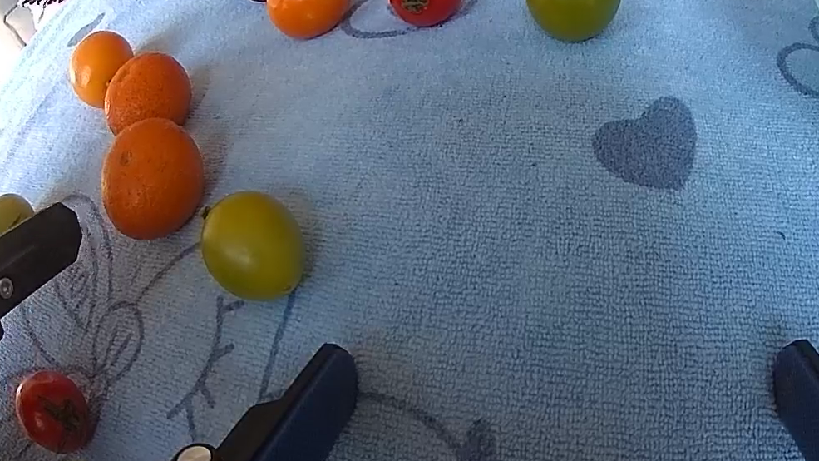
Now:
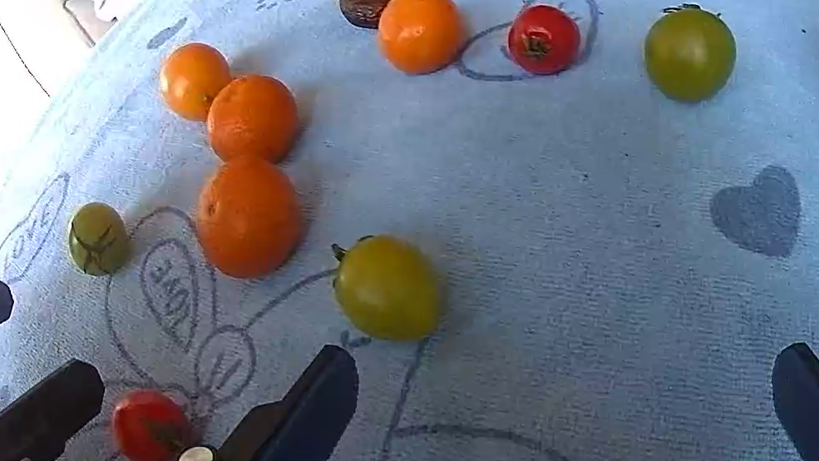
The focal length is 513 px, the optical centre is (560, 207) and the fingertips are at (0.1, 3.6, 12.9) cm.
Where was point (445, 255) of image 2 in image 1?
[315, 211]
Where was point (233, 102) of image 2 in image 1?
[126, 81]
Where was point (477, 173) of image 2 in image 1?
[354, 127]
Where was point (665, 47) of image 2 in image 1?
out of view
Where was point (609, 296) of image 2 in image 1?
[478, 241]
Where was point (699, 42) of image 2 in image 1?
out of view
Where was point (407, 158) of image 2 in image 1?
[289, 120]
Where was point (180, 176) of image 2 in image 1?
[86, 163]
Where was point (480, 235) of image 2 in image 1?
[351, 188]
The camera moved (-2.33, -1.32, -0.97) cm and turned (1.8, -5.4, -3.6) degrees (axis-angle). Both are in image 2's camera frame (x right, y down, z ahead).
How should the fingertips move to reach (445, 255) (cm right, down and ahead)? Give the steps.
Match in image 1: (315, 211)
Lens distortion: too large to triangulate
Estimated depth ≈ 15.5 cm
Right of the camera = (x - centre x) * depth / focal length = (445 - 560) * 15.5 / 513 = -3.5 cm
Down from the camera = (y - centre y) * depth / focal length = (255 - 207) * 15.5 / 513 = 1.5 cm
Offset = (right, down, depth) - fingertips = (-3.5, 1.5, 15.5) - (0.1, 3.6, 12.9) = (-3.6, -2.1, 2.6) cm
Between the fingers? no
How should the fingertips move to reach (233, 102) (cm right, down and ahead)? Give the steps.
Match in image 1: (126, 81)
Lens distortion: too large to triangulate
Estimated depth ≈ 16.4 cm
Right of the camera ≈ -12.5 cm
Down from the camera ≈ -4.0 cm
Offset = (right, down, depth) - fingertips = (-12.5, -4.0, 16.4) - (0.1, 3.6, 12.9) = (-12.6, -7.6, 3.5) cm
Between the fingers? no
